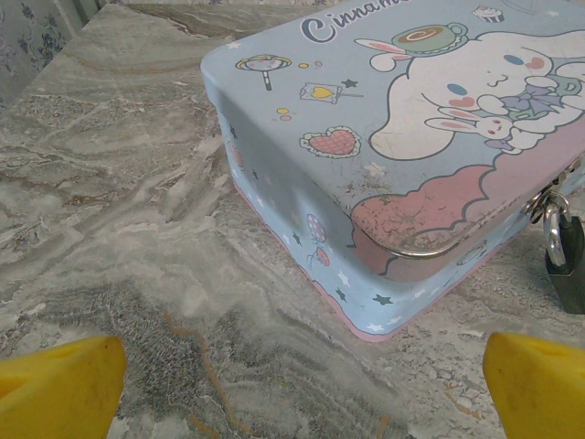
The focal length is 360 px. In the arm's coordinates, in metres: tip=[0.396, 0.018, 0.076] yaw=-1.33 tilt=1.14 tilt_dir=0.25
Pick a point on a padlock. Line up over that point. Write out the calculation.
Padlock: pixel (565, 276)
Going straight down, the gripper lands at: (303, 407)
Gap right in the picture: about 0.105 m
Gap up in the picture: about 0.042 m
Picture right, in the arm's axes = (cos(yaw), sin(yaw)) = (cos(-1.33), sin(-1.33)) = (0.238, -0.971)
Picture up, in the arm's axes = (-sin(yaw), cos(yaw)) = (0.971, 0.238)
Move = gap right * picture right + gap up * picture up = 0.105 * (0.238, -0.971) + 0.042 * (0.971, 0.238) = (0.066, -0.092) m
New position = tip + move = (0.396, 0.018) + (0.066, -0.092) = (0.462, -0.074) m
Length of the move = sqrt(0.066^2 + (-0.092)^2) = 0.113 m
Already lined up (within 0.02 m)? 0.113 >= 0.02, so no
